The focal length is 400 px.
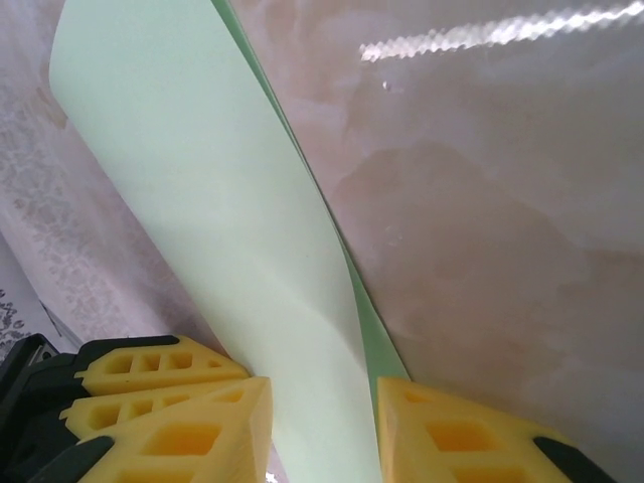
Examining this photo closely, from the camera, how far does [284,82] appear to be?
0.078 meters

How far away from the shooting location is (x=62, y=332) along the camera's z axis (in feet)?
1.956

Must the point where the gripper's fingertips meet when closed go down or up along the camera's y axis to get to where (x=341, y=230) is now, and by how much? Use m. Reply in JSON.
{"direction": "up", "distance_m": 0.039}

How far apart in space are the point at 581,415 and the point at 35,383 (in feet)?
0.568

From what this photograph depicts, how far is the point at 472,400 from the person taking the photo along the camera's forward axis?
3.19 inches

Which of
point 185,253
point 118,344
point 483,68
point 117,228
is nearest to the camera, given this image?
point 483,68

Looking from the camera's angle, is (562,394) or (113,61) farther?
(113,61)

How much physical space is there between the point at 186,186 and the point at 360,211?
2.69 inches

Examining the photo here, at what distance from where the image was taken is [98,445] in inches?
2.42

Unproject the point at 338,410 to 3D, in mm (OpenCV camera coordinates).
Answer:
(5, 50, 119)

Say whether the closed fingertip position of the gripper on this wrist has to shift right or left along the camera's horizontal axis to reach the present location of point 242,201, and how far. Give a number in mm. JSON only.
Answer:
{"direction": "left", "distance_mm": 22}

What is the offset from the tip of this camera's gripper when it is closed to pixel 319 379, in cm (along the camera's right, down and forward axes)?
(-0.2, 0.5, 2.6)

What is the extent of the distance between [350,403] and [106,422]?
9.0 centimetres

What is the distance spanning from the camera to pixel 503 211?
2.36 inches

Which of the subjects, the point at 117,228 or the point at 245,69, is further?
the point at 117,228

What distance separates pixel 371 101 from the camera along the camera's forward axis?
0.067 meters

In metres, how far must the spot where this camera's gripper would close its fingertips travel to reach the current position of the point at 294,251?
0.036

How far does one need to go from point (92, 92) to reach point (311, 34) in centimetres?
11.1

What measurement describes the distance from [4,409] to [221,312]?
82mm

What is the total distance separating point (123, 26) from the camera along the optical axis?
10.9 cm

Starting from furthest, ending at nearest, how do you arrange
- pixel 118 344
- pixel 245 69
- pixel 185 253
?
pixel 118 344, pixel 185 253, pixel 245 69

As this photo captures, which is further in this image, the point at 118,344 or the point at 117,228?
the point at 117,228

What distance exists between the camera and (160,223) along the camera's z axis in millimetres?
151

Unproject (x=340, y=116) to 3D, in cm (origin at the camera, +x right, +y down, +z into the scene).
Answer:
(0.3, -2.4, 7.3)

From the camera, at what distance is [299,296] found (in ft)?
0.352

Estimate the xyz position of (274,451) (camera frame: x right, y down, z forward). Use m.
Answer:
(-0.021, 0.091, 0.173)

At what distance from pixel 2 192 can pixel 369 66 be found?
462mm
